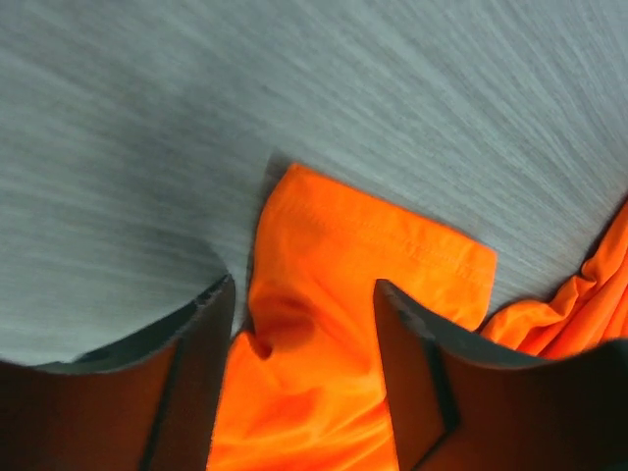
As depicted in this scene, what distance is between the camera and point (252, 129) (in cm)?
13.3

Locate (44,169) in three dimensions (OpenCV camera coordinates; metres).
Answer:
(-0.076, -0.019, 0.107)

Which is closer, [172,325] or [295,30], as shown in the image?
[172,325]

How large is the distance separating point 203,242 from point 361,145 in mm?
74

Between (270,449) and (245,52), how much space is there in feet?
0.570

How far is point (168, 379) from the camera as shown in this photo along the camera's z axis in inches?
3.03

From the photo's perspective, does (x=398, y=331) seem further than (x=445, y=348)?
Yes

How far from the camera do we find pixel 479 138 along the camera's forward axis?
0.631 ft

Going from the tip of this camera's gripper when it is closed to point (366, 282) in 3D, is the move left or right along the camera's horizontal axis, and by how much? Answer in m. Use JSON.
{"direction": "right", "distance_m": 0.028}

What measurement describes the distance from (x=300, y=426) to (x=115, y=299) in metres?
0.105

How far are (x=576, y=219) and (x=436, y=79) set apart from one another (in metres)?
0.186

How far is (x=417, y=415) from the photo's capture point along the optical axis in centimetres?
8.9

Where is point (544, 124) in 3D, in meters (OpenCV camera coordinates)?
(0.129, -0.064, 0.215)

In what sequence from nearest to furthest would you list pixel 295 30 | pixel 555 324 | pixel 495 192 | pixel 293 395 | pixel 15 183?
pixel 15 183 < pixel 295 30 < pixel 293 395 < pixel 495 192 < pixel 555 324

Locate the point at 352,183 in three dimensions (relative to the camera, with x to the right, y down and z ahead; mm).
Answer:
(16, -23, 163)

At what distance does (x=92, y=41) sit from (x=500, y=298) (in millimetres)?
268

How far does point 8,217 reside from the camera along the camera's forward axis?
10.7 cm

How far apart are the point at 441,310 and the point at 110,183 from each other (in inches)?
7.06

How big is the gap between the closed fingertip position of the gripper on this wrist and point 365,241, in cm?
4.0

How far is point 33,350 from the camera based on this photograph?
4.88 inches

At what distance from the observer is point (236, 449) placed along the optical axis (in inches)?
6.92

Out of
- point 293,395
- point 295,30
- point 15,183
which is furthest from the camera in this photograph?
point 293,395

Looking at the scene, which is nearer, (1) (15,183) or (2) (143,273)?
(1) (15,183)

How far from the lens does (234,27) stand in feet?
0.386

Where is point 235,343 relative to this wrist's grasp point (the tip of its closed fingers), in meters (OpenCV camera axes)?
(-0.030, 0.026, 0.012)

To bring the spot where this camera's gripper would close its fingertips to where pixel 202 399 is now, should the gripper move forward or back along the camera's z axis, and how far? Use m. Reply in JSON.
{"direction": "back", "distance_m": 0.048}

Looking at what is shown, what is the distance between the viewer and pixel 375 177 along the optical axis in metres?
0.168
